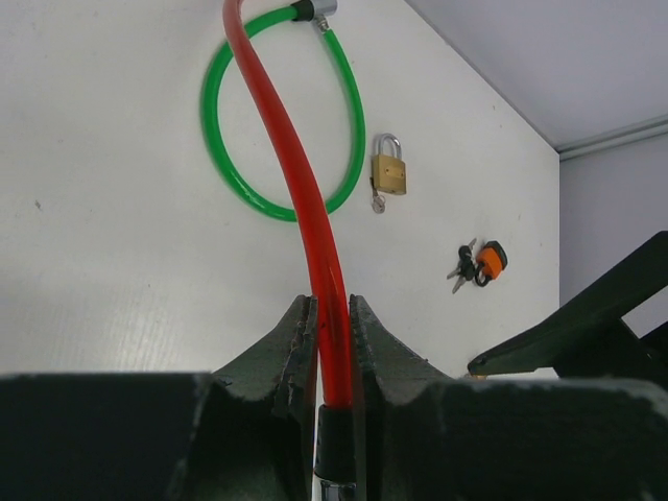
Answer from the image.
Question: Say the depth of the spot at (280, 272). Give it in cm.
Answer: Close to 38.7 cm.

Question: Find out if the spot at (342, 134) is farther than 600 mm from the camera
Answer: No

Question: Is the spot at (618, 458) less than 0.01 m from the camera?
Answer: No

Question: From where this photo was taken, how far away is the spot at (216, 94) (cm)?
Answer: Maybe 35.5 cm.

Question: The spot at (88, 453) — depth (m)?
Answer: Somewhere near 0.030 m.

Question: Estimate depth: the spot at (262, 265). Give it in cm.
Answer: 37.5 cm from the camera.

